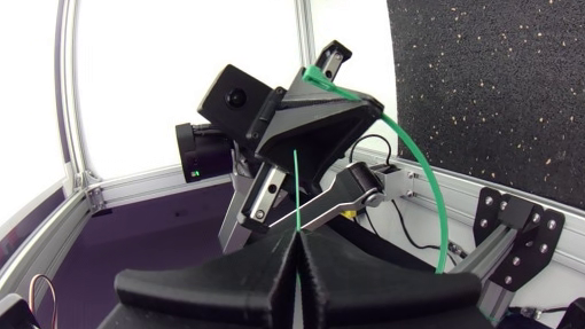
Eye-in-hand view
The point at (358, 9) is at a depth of 55 centimetres.
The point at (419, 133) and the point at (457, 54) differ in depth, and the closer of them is the point at (457, 54).
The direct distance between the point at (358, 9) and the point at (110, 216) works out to 279 centimetres.
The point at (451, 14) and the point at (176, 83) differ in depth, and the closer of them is the point at (451, 14).
